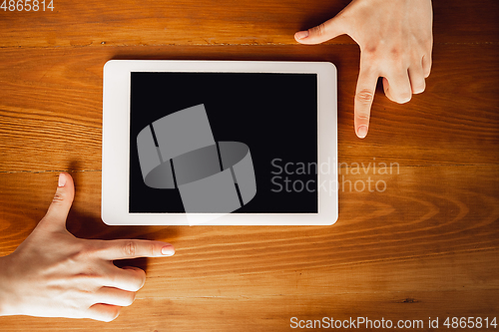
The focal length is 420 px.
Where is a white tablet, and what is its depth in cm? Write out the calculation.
Location: (220, 144)
Edge pixels: (104, 142), (335, 144)
Apparent size = √((335 − 104)² + (144 − 142)²) = 231 px
Actual size ≈ 23.8 cm
Depth = focal length × actual size ÷ apparent size = 420 × 23.8 ÷ 231 = 43.3 cm
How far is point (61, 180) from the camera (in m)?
0.428
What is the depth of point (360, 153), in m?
0.445
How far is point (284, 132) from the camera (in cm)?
43.1
